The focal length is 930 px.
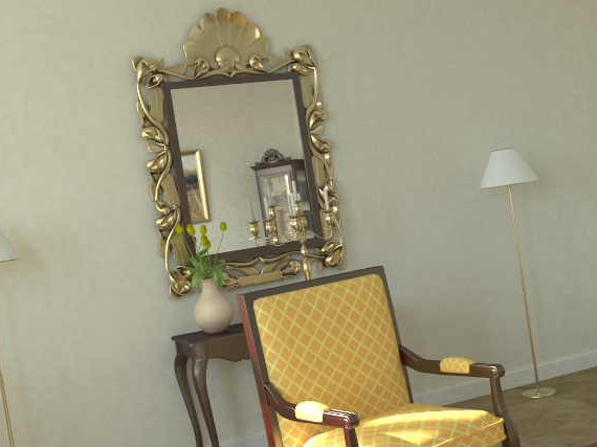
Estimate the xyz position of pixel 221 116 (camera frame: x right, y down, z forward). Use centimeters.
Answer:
(-44, -61, 539)

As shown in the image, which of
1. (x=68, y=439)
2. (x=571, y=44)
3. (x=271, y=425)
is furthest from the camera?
(x=571, y=44)

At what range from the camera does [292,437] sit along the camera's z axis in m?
3.29

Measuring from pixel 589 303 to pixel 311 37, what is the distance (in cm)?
261

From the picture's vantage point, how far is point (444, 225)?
5895mm

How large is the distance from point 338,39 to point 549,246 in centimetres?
198

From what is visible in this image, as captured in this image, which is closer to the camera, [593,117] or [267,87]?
[267,87]

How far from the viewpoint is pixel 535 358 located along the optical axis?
608 cm

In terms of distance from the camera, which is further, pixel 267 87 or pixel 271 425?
pixel 267 87

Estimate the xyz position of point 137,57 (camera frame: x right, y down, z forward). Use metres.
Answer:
(-0.88, -0.92, 5.27)

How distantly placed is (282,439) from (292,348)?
12.7 inches

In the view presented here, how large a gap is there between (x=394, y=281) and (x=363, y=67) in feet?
4.39

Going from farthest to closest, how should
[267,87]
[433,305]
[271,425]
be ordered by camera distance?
[433,305] → [267,87] → [271,425]

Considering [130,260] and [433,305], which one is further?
[433,305]

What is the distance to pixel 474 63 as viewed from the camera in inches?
237

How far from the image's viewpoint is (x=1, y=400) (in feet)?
16.4

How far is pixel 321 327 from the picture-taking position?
135 inches

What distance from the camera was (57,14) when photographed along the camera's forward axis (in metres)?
5.16

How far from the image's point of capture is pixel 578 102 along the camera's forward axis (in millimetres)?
6278

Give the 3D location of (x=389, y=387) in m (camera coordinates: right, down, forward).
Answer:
(0.35, 0.63, 3.55)

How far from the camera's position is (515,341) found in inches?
238

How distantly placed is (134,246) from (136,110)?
76cm

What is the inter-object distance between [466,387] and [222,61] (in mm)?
2539
